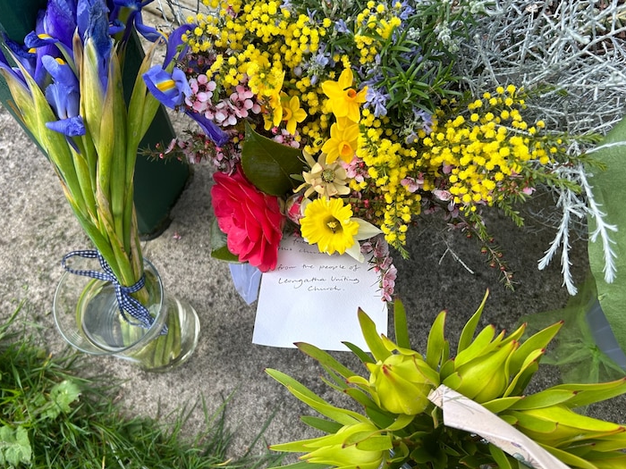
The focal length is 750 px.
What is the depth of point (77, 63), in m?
0.497
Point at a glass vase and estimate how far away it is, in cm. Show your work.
Location: (122, 336)
Endpoints: (53, 302), (196, 339)
Size in the image = sqrt((196 - 53)^2 + (339 - 302)^2) = 148 px
Actual size: about 13.6 cm
Depth = focal length * actual size / size in the image = 750 * 13.6 / 148 = 68.9 cm
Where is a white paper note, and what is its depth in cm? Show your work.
Location: (316, 299)
Endpoints: (258, 301), (380, 297)
Size in the image = sqrt((380 - 258)^2 + (301 - 297)^2) = 122 px
Actual size: about 10.7 cm
Depth = focal length * actual size / size in the image = 750 * 10.7 / 122 = 65.8 cm
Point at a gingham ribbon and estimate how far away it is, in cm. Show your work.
Location: (119, 288)
Endpoints: (72, 251), (165, 333)
Size in the image = sqrt((165 - 72)^2 + (333 - 251)^2) = 124 px
Actual size: about 10.6 cm
Depth = focal length * actual size / size in the image = 750 * 10.6 / 124 = 64.1 cm
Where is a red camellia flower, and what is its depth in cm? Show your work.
Location: (248, 219)
Endpoints: (221, 172), (273, 268)
Size in the image = sqrt((273 - 221)^2 + (268 - 172)^2) = 109 px
Actual size: about 8.5 cm
Depth = focal length * actual size / size in the image = 750 * 8.5 / 109 = 58.5 cm
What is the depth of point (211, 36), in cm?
54.6
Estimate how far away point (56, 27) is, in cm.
49.1
